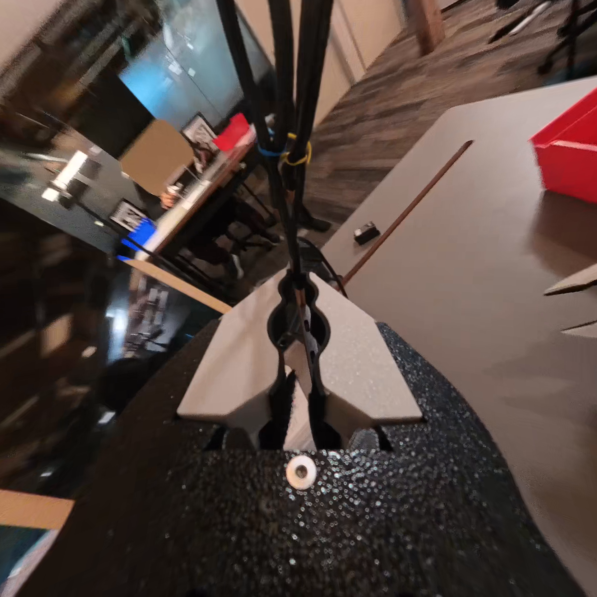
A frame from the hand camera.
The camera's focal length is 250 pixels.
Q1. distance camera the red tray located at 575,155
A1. 34cm.

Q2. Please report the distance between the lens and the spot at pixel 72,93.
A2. 265cm.

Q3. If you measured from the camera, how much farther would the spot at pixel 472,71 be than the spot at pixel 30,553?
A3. 140cm.

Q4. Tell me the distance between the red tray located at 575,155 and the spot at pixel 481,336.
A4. 27cm.

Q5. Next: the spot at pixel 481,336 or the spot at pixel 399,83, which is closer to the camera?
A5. The spot at pixel 481,336.

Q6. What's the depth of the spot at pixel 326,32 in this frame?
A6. 6cm.

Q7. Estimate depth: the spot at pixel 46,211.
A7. 284cm.

